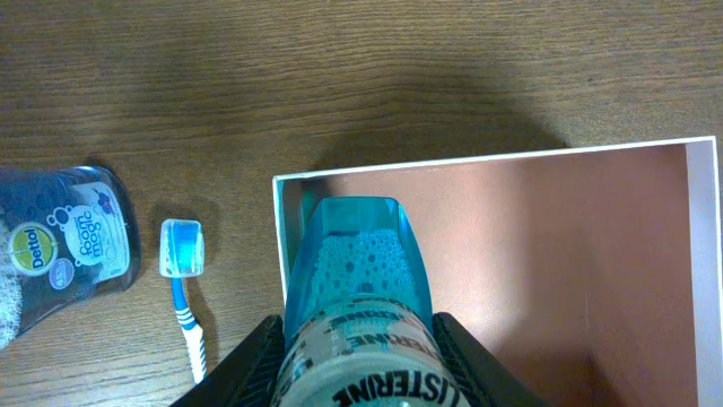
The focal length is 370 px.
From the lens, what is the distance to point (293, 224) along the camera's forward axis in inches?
6.88

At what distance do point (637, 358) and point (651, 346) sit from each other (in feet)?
0.053

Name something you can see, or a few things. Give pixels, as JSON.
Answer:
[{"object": "teal mouthwash bottle", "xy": [356, 271]}, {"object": "clear soap bottle", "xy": [62, 237]}]

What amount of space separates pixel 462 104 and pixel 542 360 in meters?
0.185

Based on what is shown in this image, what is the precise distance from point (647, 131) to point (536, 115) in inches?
3.13

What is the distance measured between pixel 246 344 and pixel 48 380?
273 mm

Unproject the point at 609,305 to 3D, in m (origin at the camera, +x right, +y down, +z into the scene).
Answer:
(0.157, 0.065, 0.231)

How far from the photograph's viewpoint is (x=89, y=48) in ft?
0.775

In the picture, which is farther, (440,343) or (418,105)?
(418,105)

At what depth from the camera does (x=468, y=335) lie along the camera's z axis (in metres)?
0.080

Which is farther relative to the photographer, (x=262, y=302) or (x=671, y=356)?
(x=262, y=302)

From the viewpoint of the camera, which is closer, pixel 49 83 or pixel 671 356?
pixel 671 356

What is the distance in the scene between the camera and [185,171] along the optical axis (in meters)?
0.242

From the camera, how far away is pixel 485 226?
9.78 inches

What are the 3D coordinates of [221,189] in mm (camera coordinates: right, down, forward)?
(-94, -10, 244)

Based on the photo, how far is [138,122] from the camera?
0.240 meters

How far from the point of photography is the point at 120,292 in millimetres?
232

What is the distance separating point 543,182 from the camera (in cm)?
24.6
